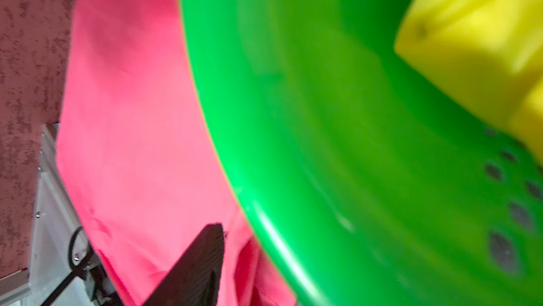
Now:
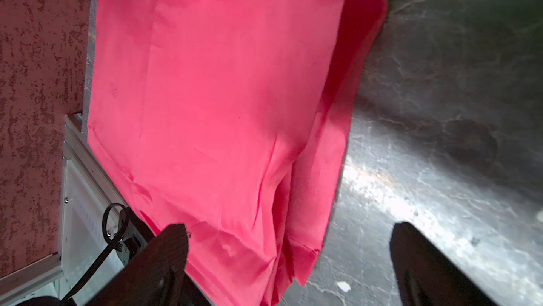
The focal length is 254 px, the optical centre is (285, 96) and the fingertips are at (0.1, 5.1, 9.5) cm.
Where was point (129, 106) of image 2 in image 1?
[95, 132]
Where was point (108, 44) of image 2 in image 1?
[80, 62]
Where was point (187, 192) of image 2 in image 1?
[146, 236]
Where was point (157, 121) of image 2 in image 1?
[119, 153]
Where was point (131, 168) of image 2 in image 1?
[92, 200]
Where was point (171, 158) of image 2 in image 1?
[131, 196]
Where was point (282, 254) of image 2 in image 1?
out of view
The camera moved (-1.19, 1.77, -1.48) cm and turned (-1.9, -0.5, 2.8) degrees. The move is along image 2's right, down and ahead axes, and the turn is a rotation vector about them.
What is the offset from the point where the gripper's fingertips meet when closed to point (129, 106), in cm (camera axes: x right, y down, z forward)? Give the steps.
Match in image 1: (95, 132)
Lens distortion: small
With the camera's turn undone = (95, 132) rotated by (1.9, 0.5, -2.8) degrees = (101, 132)
Shift in x = 101 - 129 = -28 px
Pixels from centre = 101 - 285 = -184 px
Depth = (focal length × move right - pixels from centre × move ahead) / shift = (254 × (-1.19) - (-184) × (-1.48)) / (-28) = (-302.26 - 272.32) / (-28) = -574.58 / (-28) = 20.5 cm
Right of the camera = (x - centre x) × depth / focal length = (129 - 285) × 20.5 / 254 = -12.6 cm
Down from the camera = (y - centre y) × depth / focal length = (106 - 96) × 20.5 / 254 = 0.8 cm
Offset = (right, down, depth) - fingertips = (-12.6, 0.8, 20.5) - (0.1, 5.1, 9.5) = (-12.7, -4.3, 11.0) cm
Between the fingers? no
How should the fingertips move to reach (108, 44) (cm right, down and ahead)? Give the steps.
Match in image 1: (80, 62)
Lens distortion: small
With the camera's turn undone = (80, 62) rotated by (1.9, 0.5, -2.8) degrees = (81, 64)
Shift in x = 81 - 108 = -27 px
Pixels from centre = 81 - 285 = -204 px
Depth = (focal length × move right - pixels from centre × move ahead) / shift = (254 × (-1.19) - (-204) × (-1.48)) / (-27) = (-302.26 - 301.92) / (-27) = -604.18 / (-27) = 22.4 cm
Right of the camera ≈ -15.6 cm
Down from the camera ≈ -4.3 cm
Offset = (right, down, depth) - fingertips = (-15.6, -4.3, 22.4) - (0.1, 5.1, 9.5) = (-15.7, -9.4, 12.9) cm
Between the fingers? no
